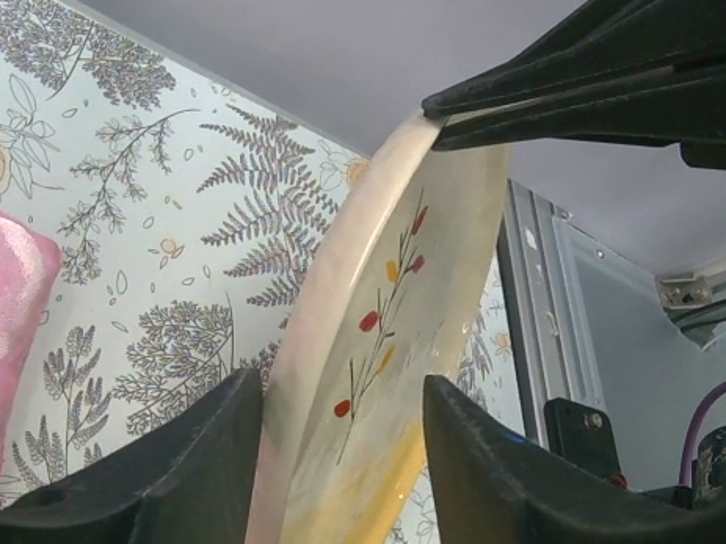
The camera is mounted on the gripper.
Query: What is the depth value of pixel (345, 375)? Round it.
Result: About 7in
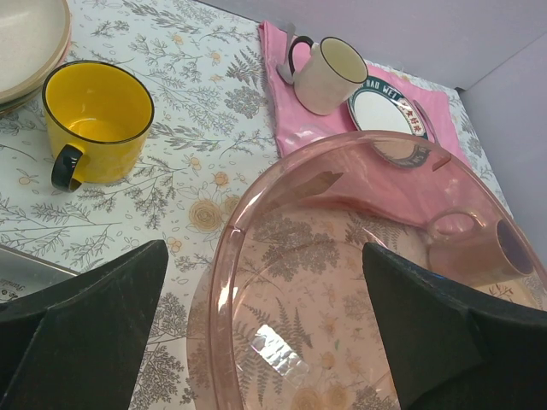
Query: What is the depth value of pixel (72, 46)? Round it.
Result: About 15in
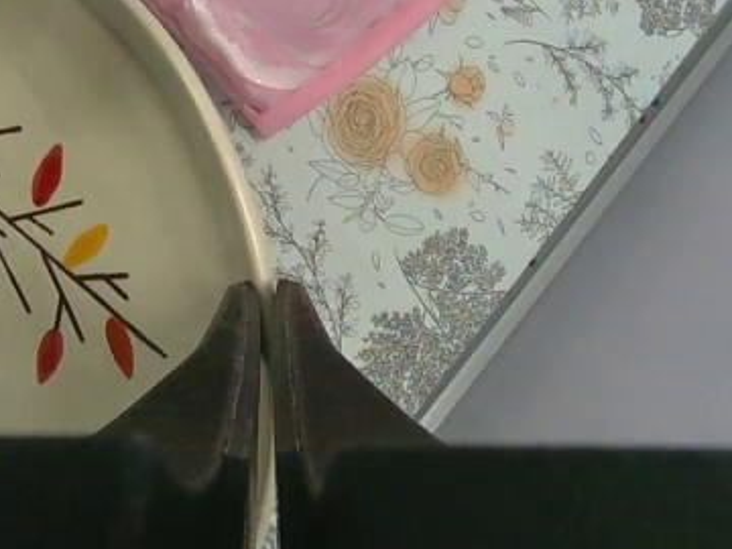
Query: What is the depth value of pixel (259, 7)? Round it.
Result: About 11in
